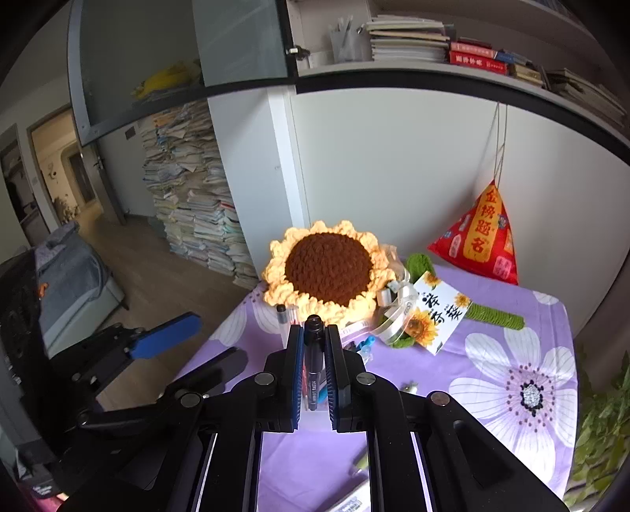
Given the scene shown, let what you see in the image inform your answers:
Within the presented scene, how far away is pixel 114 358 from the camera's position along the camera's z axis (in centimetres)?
11.3

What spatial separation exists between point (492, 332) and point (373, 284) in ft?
0.68

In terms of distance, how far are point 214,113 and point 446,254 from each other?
0.72 m

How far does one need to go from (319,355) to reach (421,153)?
0.52m

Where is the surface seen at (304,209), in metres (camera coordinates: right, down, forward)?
(-0.027, -0.183, 0.734)

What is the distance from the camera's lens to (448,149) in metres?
0.43

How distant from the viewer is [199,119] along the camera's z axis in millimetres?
701

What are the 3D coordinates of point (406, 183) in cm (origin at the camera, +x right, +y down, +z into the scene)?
(22.7, -20.7, 53.2)

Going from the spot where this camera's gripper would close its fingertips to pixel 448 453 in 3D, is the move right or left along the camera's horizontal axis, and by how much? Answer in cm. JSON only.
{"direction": "right", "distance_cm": 3.5}

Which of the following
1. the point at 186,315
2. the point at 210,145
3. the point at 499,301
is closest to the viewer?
the point at 186,315

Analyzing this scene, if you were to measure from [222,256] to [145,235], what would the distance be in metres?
1.35

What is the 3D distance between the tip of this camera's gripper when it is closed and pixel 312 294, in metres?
0.20

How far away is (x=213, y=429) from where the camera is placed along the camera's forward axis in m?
0.06

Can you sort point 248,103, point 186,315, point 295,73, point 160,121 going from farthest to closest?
point 160,121 > point 248,103 > point 295,73 > point 186,315

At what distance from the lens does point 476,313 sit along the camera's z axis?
0.29 m

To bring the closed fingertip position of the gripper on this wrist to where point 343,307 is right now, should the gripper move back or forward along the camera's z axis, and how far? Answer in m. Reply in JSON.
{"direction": "forward", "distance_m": 0.197}

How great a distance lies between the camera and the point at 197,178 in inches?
36.93

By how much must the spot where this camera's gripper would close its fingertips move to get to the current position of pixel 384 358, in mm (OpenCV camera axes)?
(92, 79, 162)

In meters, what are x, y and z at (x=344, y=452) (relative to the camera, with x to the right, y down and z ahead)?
(0.034, 0.198, 0.207)

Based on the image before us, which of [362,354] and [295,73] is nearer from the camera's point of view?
[362,354]

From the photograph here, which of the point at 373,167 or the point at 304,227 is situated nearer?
the point at 373,167

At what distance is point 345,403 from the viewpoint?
72mm

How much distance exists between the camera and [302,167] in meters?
0.65

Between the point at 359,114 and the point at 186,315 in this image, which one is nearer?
the point at 186,315

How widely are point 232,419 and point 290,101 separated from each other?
66.6 cm

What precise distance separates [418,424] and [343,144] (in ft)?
1.98

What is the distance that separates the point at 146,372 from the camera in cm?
85.0
